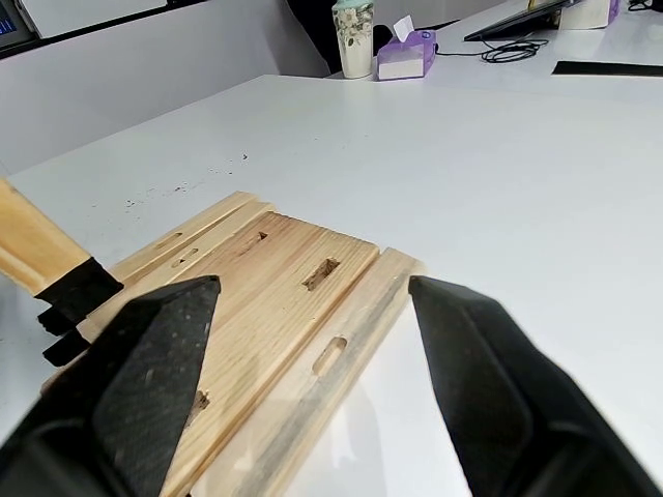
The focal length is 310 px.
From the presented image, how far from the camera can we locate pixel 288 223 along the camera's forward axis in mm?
297

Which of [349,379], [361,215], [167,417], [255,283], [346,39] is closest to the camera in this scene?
[167,417]

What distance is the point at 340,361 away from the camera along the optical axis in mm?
185

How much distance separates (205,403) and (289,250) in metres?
0.14

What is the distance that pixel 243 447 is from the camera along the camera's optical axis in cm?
16.0

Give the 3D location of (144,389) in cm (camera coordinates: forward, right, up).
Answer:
(6.2, -3.5, -2.4)

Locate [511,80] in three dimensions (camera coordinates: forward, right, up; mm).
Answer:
(525, 312, 311)

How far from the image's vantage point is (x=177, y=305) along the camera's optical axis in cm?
7.6

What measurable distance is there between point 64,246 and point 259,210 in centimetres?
16.0

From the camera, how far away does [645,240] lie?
0.773ft

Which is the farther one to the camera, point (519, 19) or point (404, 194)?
point (519, 19)

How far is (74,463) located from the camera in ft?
0.16

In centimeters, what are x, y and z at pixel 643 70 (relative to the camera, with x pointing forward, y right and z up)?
(45.5, 47.6, 29.2)

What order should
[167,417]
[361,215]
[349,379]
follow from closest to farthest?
[167,417] < [349,379] < [361,215]

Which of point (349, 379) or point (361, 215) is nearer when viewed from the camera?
point (349, 379)

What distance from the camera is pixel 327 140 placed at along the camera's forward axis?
0.49 m

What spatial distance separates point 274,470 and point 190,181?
1.405 ft

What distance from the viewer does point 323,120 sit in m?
0.56

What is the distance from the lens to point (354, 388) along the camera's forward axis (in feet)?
0.64

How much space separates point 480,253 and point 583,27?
0.78 meters

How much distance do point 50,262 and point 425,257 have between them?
0.28 meters

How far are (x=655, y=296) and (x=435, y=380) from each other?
21.9 centimetres

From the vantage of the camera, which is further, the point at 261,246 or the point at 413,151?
the point at 413,151
